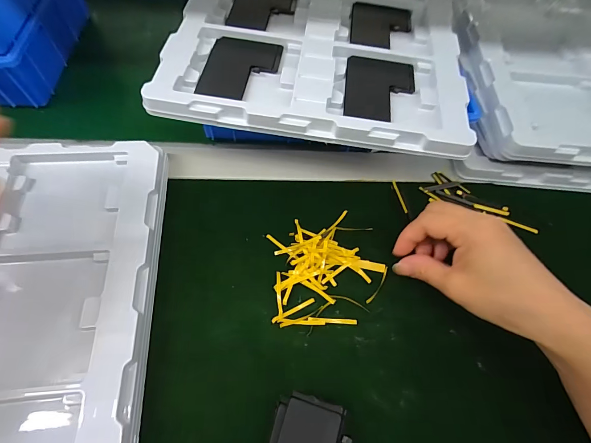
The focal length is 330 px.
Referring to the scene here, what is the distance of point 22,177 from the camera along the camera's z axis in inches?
11.52

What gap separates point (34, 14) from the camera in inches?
13.13

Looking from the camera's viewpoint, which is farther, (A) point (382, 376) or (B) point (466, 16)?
(B) point (466, 16)

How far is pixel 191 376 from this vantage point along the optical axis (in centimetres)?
24.0

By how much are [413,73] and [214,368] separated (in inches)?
12.44

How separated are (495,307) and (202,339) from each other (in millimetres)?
211

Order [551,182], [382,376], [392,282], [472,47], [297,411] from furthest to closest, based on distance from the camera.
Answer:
[472,47]
[551,182]
[392,282]
[382,376]
[297,411]

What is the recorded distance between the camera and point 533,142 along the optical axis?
12.05 inches

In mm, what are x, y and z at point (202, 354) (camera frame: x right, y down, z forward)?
(-70, 100, 247)

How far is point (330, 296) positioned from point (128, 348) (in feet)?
0.51

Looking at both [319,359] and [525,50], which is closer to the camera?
[319,359]

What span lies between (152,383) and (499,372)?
264 mm

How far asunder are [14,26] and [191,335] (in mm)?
335

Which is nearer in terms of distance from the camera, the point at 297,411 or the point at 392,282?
the point at 297,411

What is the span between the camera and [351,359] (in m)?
0.26

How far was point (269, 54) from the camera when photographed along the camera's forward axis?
1.030 ft

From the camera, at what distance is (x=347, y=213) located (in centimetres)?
31.7

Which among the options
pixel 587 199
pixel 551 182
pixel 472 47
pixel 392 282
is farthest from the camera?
pixel 587 199

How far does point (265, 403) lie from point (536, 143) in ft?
1.08

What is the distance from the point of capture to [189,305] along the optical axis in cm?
26.4

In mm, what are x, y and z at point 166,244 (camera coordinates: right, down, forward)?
(-115, 21, 292)

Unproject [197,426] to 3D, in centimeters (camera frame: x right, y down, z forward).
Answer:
(-6.7, 14.0, 22.5)

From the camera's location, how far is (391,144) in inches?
10.80
